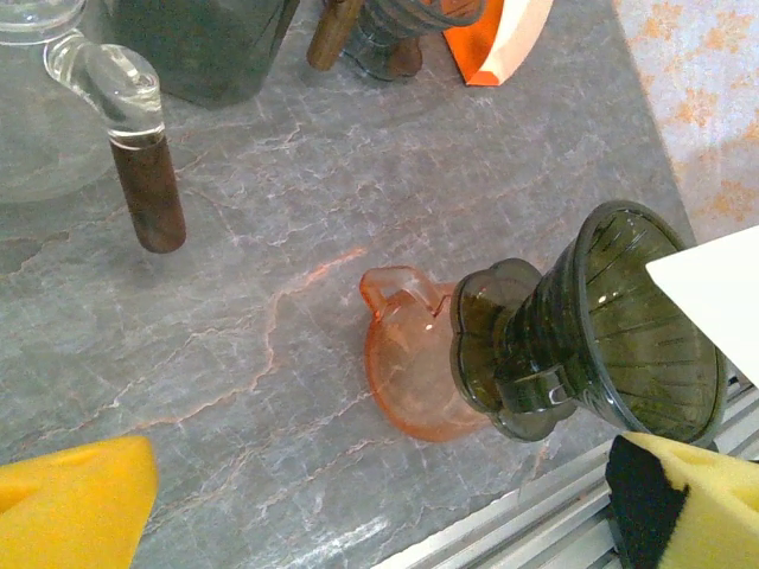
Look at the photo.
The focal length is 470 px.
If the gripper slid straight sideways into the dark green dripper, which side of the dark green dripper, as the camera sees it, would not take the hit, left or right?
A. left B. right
B. right
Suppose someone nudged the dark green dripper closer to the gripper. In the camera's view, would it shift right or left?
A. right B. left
B. left
